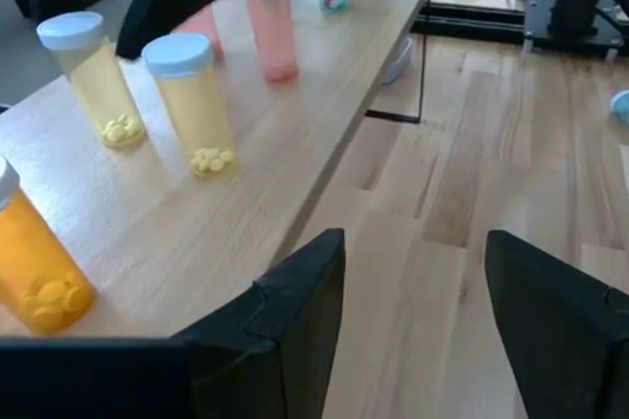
Which direction, left or right, is a sideways-moving arm going if it passes over the yellow medicine bottle at x=13, y=255 before the white-capped translucent orange bottle at x=179, y=58?
Answer: Right
A mislabeled point sits on the yellow medicine bottle at x=13, y=255 although it was supposed to mark the white-capped translucent orange bottle at x=179, y=58. Is the mistake an offset to the left or right?
Answer: Left
Cropping away the lower part of the picture bit by bit, which of the yellow medicine bottle at x=13, y=255 or the white-capped translucent orange bottle at x=179, y=58 is the last to remain?
Answer: The white-capped translucent orange bottle
